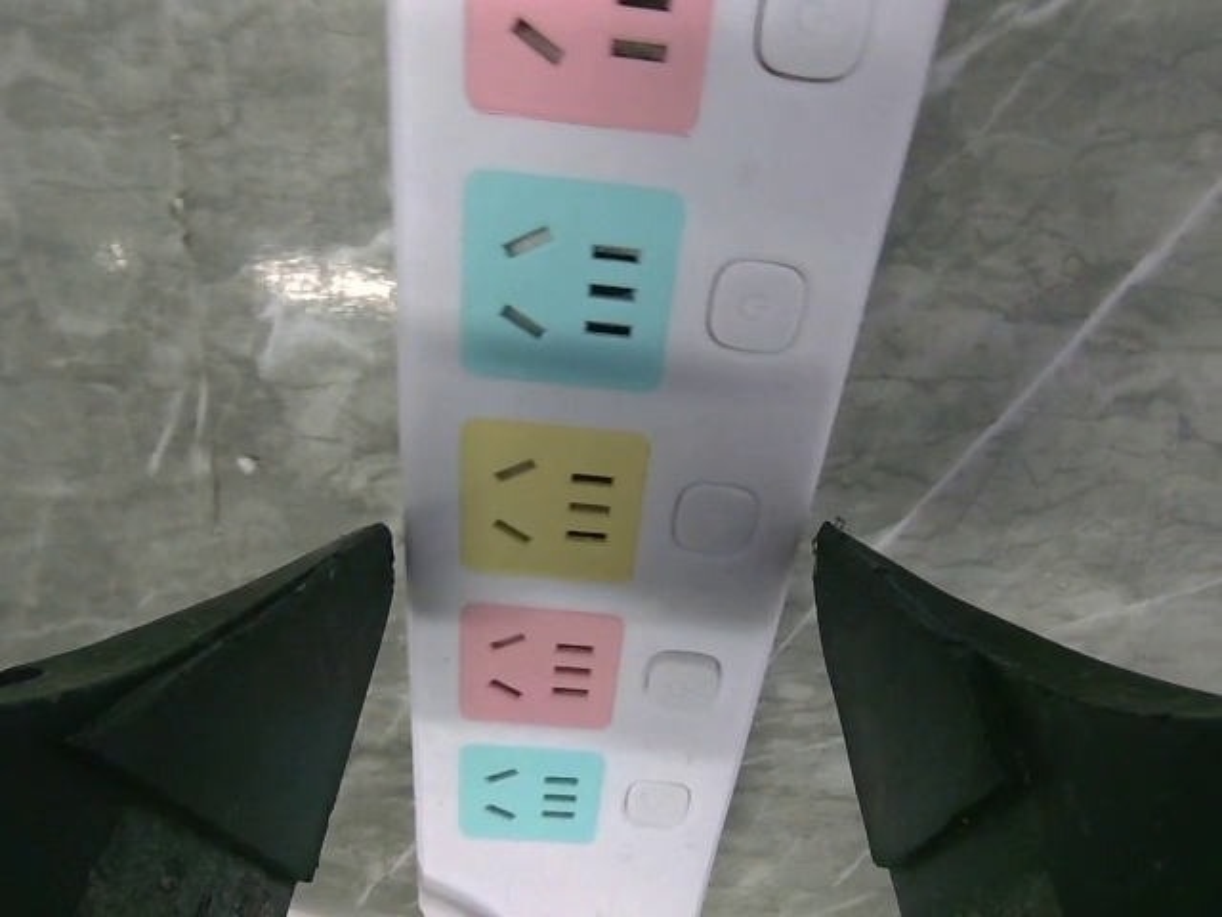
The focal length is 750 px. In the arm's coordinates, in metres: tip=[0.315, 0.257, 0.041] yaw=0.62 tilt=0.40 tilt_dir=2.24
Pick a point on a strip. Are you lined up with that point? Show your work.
Strip: at (631, 383)
Where the gripper would land: (598, 547)
Offset right in the picture ≈ 0.007 m
Offset up in the picture ≈ 0.037 m
Picture right, in the arm's axes = (cos(yaw), sin(yaw)) = (cos(0.62), sin(0.62)) = (0.814, 0.581)
Picture up, in the arm's axes = (-sin(yaw), cos(yaw)) = (-0.581, 0.814)
Move = offset right × picture right + offset up × picture up = 0.007 × (0.814, 0.581) + 0.037 × (-0.581, 0.814) = (-0.016, 0.034) m
Goal = tip + move = (0.315, 0.257) + (-0.016, 0.034) = (0.299, 0.291) m
Distance to move = √((-0.016)² + 0.034²) = 0.038 m
Lined up (within 0.02 m)? 0.038 ≥ 0.02, so no
